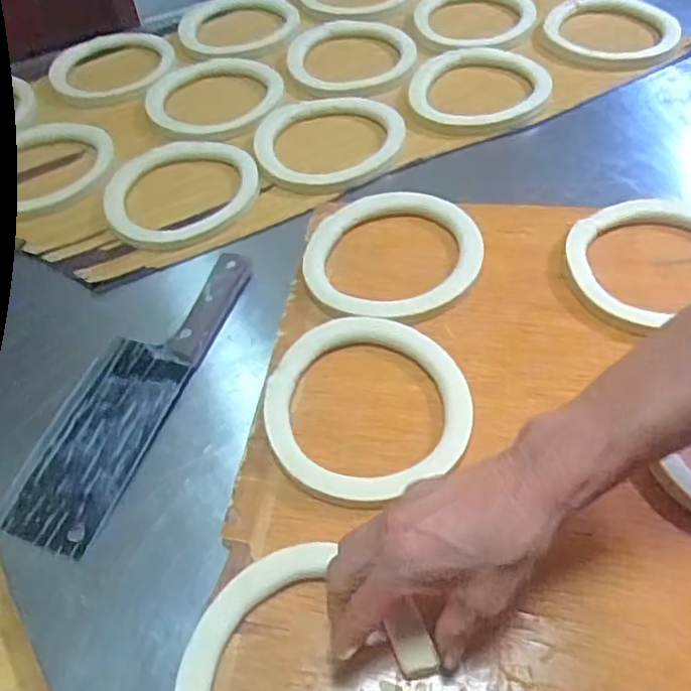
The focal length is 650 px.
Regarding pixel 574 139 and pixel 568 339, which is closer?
pixel 568 339

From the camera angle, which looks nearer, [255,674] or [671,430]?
[671,430]

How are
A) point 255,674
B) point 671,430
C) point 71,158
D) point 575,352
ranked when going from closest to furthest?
1. point 671,430
2. point 255,674
3. point 575,352
4. point 71,158

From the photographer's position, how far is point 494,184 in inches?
25.18

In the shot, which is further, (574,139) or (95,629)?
(574,139)

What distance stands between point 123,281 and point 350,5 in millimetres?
572

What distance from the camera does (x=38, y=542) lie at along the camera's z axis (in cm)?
45.8

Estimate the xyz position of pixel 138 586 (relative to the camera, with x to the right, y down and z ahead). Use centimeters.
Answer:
(-13.9, 16.2, 43.6)

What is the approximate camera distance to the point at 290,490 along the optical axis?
456 mm

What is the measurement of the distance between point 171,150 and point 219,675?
1.707ft

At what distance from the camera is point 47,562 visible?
0.45 meters

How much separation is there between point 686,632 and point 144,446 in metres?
0.38

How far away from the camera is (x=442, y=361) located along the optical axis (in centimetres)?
50.9

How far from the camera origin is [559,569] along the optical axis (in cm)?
40.4

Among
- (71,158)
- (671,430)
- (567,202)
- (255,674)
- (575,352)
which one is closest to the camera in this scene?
(671,430)

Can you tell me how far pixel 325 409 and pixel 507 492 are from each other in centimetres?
20.5

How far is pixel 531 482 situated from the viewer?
317 mm

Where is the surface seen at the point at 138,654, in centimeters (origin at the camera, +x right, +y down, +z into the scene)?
(-13.0, 19.4, 40.9)

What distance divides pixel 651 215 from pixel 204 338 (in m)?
0.41

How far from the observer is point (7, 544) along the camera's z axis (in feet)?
1.50

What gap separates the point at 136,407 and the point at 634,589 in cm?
37.5

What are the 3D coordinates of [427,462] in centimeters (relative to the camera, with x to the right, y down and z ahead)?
(5.7, 8.2, 45.3)

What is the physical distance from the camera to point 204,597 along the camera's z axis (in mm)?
432
